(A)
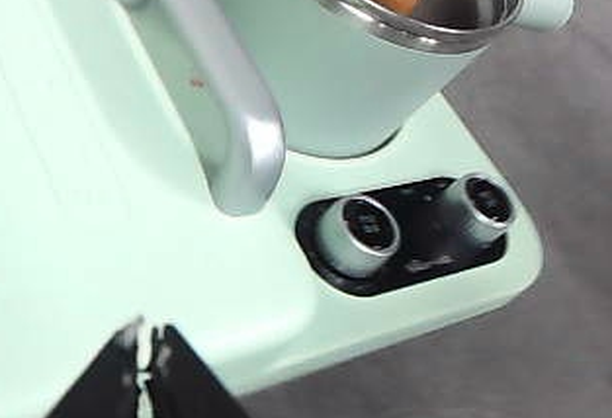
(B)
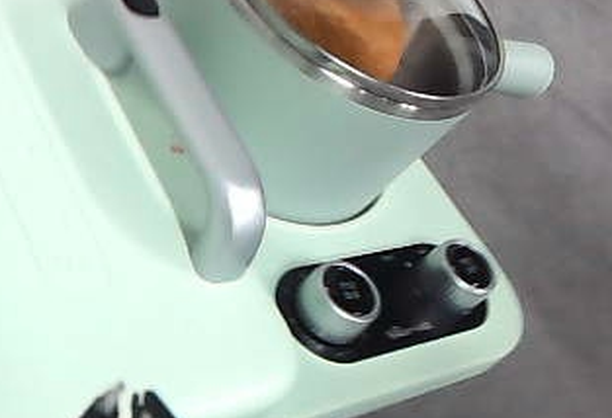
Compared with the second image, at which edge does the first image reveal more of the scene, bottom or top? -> bottom
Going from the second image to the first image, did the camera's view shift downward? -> yes
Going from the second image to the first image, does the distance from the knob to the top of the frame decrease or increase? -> decrease
